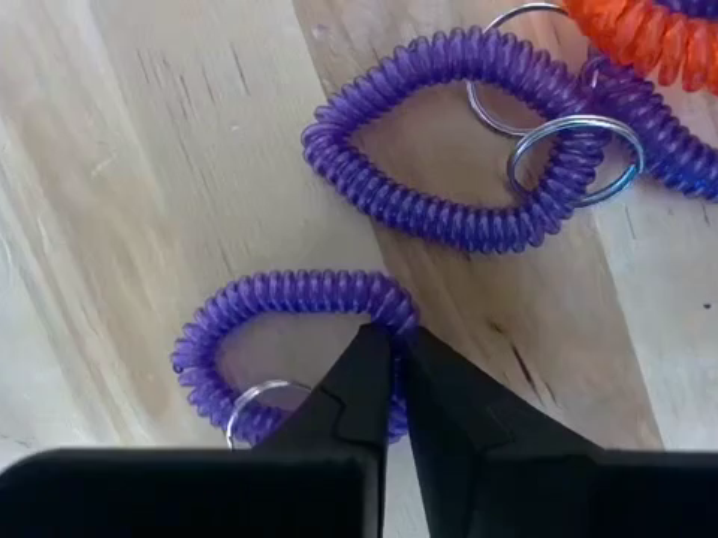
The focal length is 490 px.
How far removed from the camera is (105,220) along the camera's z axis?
0.08 meters

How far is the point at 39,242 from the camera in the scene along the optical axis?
3.18 inches

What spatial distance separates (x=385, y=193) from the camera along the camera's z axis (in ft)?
0.24

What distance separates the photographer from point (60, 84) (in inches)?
2.93

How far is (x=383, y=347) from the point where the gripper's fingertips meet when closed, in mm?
37

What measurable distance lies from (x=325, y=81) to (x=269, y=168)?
0.01 metres

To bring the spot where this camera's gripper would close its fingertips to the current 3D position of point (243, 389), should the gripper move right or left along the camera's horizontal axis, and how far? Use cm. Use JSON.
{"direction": "left", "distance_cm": 2.9}

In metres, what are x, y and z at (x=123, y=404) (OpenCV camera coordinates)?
(-0.043, 0.025, 0.087)

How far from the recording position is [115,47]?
0.237 feet

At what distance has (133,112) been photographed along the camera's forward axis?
0.244ft

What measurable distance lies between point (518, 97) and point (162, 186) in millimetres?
56

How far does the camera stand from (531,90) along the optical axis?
0.230ft

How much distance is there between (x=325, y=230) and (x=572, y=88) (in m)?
0.04

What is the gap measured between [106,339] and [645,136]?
9.2 cm

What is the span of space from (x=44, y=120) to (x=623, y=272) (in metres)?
0.09

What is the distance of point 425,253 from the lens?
3.01 inches

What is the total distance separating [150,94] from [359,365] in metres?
0.05

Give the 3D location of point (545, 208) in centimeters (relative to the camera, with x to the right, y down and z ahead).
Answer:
(2.8, -0.9, 7.3)

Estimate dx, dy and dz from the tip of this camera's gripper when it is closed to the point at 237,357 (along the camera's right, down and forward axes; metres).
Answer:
(-0.030, -0.004, -0.023)

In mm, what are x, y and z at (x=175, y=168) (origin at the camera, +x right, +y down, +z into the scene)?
(-29, -16, 76)

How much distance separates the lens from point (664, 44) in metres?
0.07
